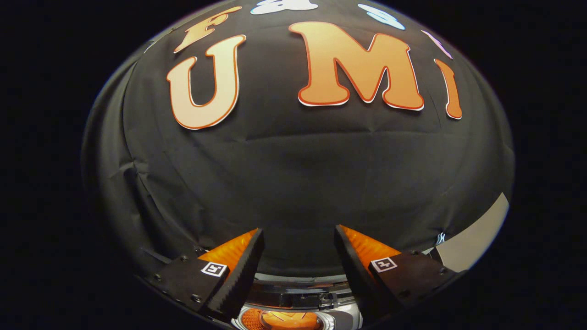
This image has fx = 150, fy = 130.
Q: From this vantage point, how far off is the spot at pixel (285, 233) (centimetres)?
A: Approximately 55.7cm.
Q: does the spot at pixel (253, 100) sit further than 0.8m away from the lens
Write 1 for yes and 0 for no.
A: 0
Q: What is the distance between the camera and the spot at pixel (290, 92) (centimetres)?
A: 30.9cm or so.
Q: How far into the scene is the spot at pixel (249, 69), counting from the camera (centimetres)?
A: It's roughly 27.8cm from the lens.
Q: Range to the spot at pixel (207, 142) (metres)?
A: 0.395m, roughly.
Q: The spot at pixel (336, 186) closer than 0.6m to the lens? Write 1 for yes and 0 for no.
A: 1
